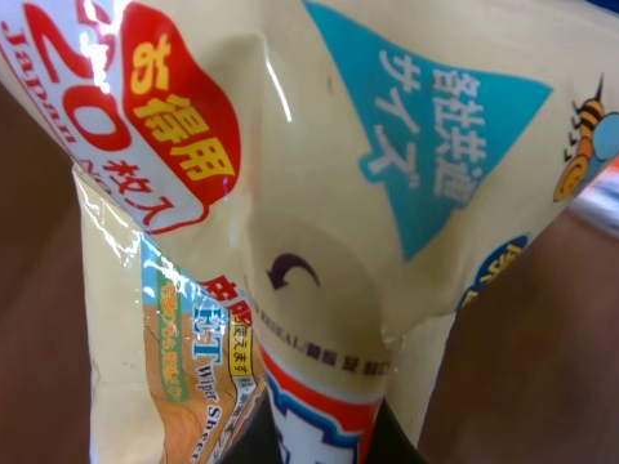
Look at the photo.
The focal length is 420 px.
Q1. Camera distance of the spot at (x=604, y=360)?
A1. ~24.7 cm

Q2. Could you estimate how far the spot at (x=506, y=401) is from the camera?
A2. ~25.6 cm

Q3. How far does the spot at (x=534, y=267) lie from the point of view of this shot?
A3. ~27.1 cm

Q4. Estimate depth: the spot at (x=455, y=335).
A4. ~27.4 cm

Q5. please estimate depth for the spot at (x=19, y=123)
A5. ~33.2 cm

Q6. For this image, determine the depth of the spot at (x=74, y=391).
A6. ~34.9 cm

